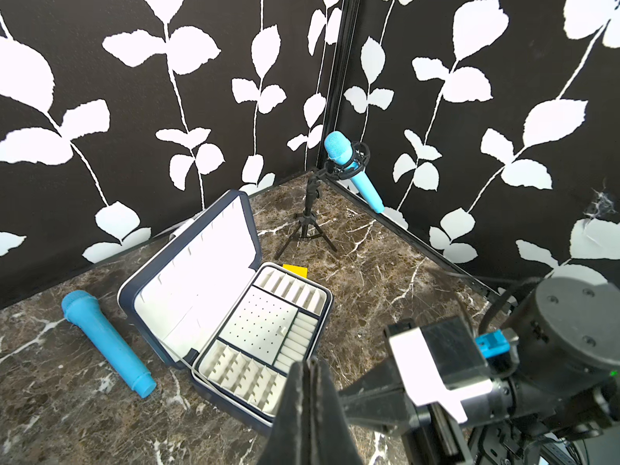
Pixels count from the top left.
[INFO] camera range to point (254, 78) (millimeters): 611
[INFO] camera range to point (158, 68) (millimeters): 467
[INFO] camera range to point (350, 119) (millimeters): 845
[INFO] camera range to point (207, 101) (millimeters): 562
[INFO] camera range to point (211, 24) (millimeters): 484
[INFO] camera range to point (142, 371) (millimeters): 411
